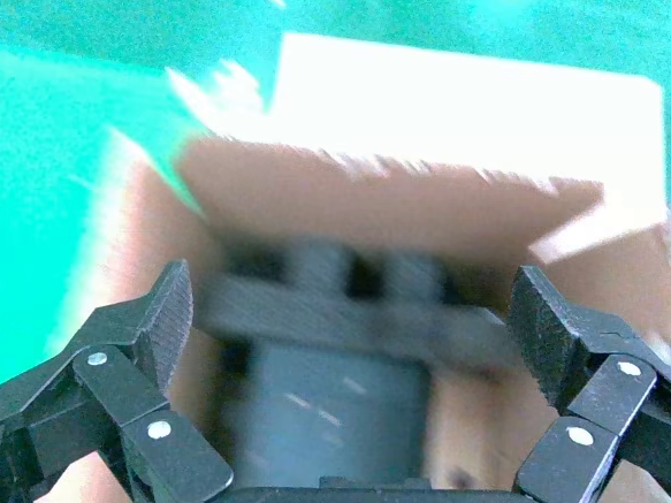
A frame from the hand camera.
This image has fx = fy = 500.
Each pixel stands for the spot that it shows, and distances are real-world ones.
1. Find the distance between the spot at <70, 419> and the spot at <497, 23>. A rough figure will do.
561 millimeters
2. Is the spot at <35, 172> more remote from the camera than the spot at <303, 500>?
yep
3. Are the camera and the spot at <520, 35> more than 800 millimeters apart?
nope
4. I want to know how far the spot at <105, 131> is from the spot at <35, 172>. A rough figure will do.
82 millimeters
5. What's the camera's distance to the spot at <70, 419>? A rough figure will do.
92 millimeters
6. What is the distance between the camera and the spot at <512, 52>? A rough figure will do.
525 millimeters
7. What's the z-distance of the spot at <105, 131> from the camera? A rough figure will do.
509 millimeters
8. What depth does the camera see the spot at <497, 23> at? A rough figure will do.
531 millimeters
